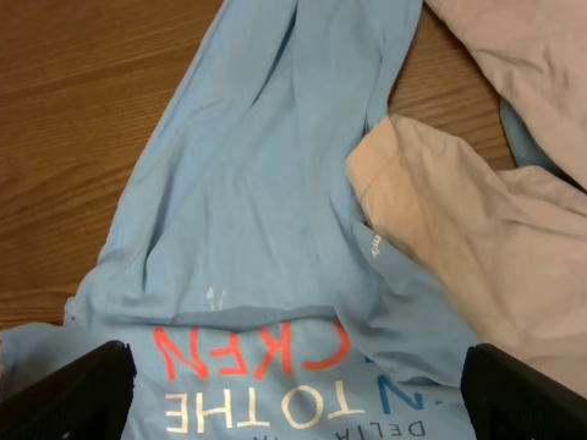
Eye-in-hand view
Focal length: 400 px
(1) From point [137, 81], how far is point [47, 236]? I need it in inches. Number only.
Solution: 7.2
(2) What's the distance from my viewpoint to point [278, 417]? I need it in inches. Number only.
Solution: 13.4
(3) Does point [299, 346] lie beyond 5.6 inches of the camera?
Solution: Yes
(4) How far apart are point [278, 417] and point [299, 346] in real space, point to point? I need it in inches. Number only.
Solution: 2.4
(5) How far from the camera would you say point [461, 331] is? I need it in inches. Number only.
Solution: 11.5
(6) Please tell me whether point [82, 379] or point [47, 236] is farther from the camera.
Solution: point [47, 236]
